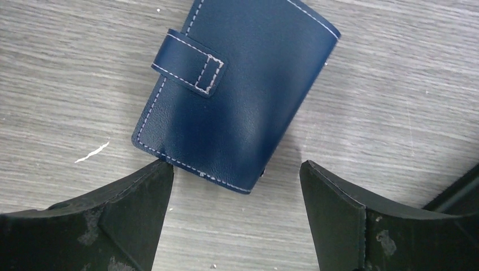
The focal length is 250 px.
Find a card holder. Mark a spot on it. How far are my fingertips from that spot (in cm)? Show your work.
Where the fingertips would meet: at (235, 164), depth ≈ 14.9 cm
Card holder: at (238, 65), depth ≈ 11.9 cm
Ahead = object depth − fingertip depth = 11.9 − 14.9 = -3.0 cm
Right of the fingertips ≈ 0.2 cm
Down from the fingertips ≈ -5.1 cm
Total distance = √(ahead² + right² + down²) = √((-3.0)² + 0.2² + (-5.1)²) = 5.9 cm
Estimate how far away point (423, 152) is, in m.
0.162
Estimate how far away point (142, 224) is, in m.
0.103
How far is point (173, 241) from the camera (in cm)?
17.0
